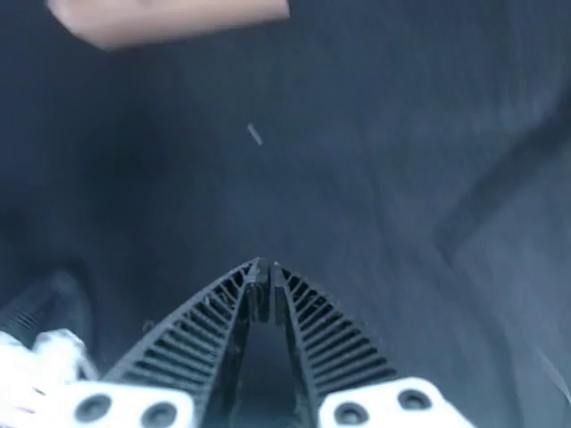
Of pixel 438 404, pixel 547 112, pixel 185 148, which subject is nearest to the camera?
pixel 438 404

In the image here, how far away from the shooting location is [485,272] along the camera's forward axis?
0.886 feet

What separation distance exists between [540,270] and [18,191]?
0.408 metres

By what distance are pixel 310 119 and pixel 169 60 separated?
0.124 metres

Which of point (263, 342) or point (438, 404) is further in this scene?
point (263, 342)

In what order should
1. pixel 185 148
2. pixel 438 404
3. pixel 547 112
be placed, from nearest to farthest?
1. pixel 438 404
2. pixel 547 112
3. pixel 185 148

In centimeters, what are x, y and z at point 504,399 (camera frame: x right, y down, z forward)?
(13.8, 12.3, 26.8)

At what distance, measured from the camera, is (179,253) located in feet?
1.028

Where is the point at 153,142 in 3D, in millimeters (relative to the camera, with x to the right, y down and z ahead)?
(-113, -57, 319)

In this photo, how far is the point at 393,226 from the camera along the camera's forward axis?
28.2 centimetres

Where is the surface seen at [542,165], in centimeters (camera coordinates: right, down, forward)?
(16.1, -3.2, 26.4)

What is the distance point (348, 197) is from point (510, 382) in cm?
16.4

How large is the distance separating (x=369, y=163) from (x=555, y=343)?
0.169m

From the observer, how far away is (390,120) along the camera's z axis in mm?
283

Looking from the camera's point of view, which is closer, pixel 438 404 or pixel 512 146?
pixel 438 404

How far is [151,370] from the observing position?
0.085 metres

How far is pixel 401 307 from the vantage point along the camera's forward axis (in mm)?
281

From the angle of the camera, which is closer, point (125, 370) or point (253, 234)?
point (125, 370)

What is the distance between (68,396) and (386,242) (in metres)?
0.235

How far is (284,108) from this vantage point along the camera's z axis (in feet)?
0.980

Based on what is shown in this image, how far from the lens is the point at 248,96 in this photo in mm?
305

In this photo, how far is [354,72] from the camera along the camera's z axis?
0.948 ft

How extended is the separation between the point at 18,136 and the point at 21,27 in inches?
3.82
